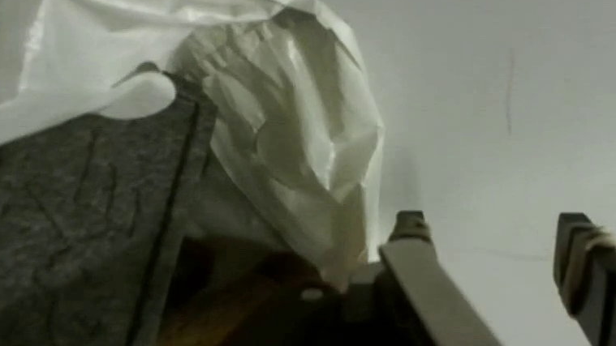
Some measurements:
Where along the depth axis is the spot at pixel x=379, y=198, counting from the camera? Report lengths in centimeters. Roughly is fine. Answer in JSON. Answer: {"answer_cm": 19}
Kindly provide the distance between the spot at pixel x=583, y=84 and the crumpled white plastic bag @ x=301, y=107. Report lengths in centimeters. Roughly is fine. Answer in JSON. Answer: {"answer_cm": 9}
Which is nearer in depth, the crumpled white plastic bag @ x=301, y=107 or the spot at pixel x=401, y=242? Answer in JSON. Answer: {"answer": "spot at pixel x=401, y=242"}
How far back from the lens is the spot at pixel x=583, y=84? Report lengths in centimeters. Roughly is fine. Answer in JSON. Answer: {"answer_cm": 18}
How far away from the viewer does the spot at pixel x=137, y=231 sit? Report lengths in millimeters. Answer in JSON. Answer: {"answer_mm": 151}
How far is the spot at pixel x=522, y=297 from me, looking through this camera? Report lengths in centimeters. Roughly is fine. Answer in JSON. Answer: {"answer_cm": 20}
